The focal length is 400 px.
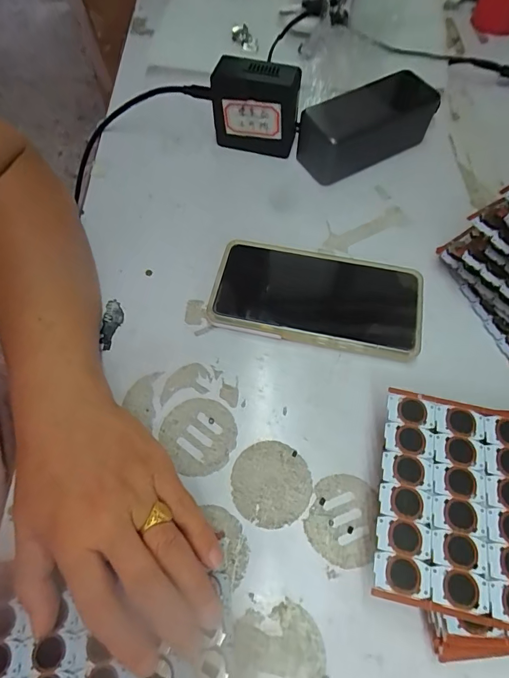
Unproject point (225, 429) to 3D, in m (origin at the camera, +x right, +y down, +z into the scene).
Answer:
(-0.021, 0.065, 0.286)

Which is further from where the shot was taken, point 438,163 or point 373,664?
point 438,163

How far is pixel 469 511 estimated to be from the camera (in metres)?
0.23

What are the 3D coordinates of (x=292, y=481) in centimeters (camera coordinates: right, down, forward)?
(2.6, 9.7, 26.9)

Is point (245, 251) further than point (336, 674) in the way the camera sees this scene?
Yes

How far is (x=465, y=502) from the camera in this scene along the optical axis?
0.23m

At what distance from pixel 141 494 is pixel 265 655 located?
0.380 ft

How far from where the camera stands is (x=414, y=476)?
9.24 inches

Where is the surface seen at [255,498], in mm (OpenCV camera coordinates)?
(1, 106, 265)

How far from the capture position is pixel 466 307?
0.33 metres

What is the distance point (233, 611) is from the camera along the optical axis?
236 mm

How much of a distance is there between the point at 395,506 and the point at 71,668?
0.667 ft

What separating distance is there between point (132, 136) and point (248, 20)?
222 millimetres

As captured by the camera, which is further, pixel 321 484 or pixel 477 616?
pixel 321 484

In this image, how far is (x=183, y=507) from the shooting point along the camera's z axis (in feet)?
0.77

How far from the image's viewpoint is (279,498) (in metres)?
0.27

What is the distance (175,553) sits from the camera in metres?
0.22

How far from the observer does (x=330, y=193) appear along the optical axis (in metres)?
0.39

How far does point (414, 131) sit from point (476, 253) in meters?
0.17

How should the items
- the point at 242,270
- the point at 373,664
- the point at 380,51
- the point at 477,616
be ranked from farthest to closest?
1. the point at 380,51
2. the point at 242,270
3. the point at 373,664
4. the point at 477,616

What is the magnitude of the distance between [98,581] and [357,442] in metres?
0.18

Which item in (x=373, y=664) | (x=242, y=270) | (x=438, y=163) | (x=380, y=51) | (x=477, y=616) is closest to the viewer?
(x=477, y=616)

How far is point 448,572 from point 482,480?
5.5 cm
